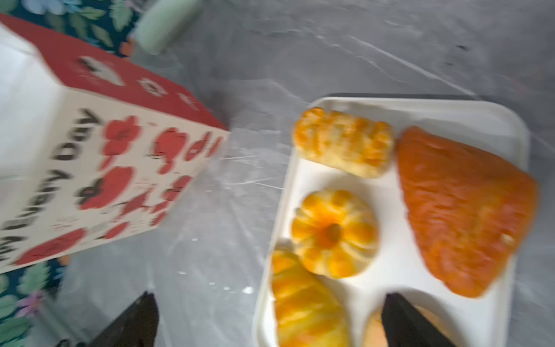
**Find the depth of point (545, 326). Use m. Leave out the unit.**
0.22

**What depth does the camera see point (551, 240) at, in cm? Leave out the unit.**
22

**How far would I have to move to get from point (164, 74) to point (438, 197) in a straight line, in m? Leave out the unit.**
0.54

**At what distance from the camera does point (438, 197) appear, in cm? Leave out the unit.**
22

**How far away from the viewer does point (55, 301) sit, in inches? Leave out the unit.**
22

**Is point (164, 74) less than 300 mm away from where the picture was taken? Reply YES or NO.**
NO.

